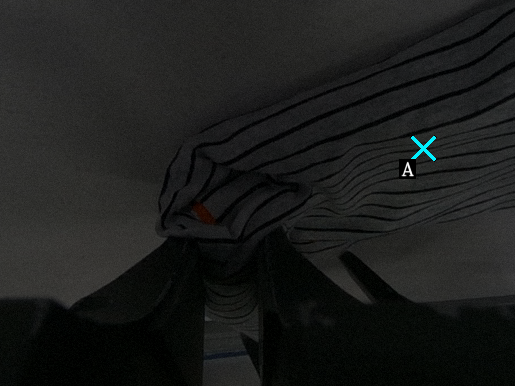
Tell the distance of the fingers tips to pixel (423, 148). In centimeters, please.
6.3 centimeters
